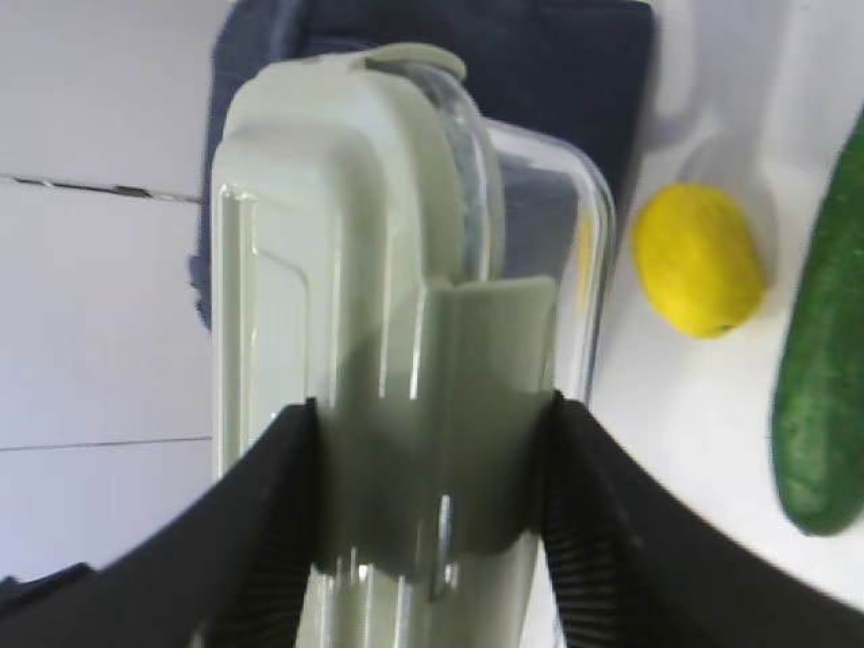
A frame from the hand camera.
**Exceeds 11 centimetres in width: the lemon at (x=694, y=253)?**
No.

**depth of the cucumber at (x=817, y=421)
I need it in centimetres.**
23.1 centimetres.

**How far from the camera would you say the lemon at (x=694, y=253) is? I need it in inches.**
11.0 inches.

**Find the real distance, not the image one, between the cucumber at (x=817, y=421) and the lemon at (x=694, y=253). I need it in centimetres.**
8.1 centimetres.

